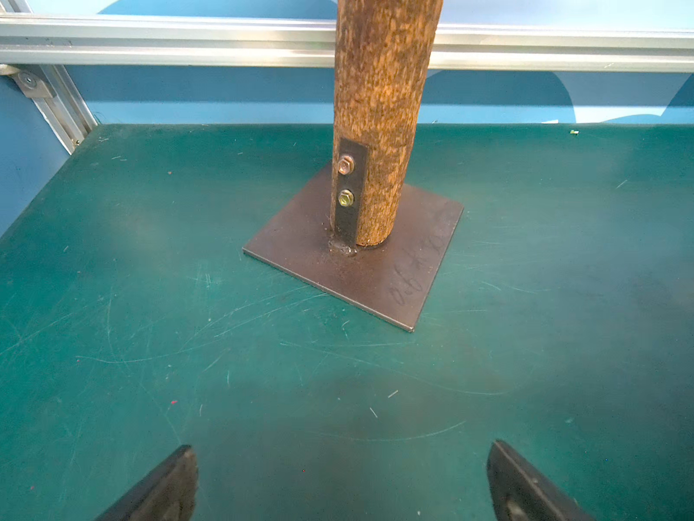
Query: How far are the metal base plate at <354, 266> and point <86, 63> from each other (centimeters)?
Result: 32.4 cm.
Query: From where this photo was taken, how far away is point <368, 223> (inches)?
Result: 8.4 in.
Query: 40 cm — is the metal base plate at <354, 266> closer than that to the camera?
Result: Yes.
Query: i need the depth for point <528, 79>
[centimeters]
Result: 36.8 cm.
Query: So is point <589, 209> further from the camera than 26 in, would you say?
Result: No.
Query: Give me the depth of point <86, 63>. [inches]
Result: 11.4 in.
